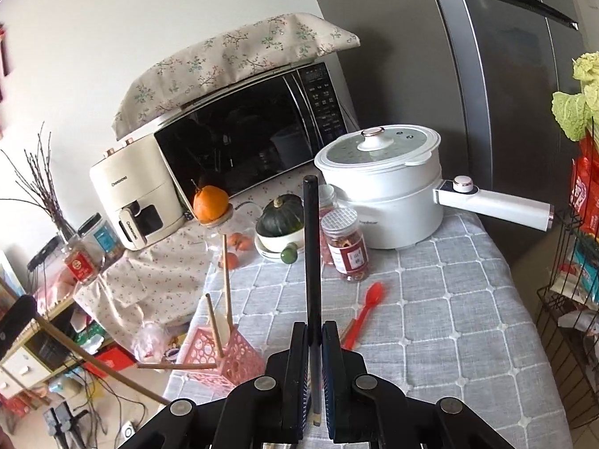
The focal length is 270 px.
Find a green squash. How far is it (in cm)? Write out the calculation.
Pixel: (283, 217)
Edges: (276, 197), (282, 235)
Size in pixels = sqrt((282 - 276)^2 + (235 - 197)^2) = 38 px
Real size ≈ 7.7 cm
Depth = focal length * real size / size in pixels = 270 * 7.7 / 38 = 54.7 cm
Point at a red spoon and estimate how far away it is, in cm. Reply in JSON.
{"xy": [374, 295], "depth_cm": 42.3}
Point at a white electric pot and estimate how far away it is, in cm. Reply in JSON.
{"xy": [384, 173], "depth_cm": 38.1}
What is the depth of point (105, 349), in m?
0.817
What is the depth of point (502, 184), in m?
0.497
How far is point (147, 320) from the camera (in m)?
0.712
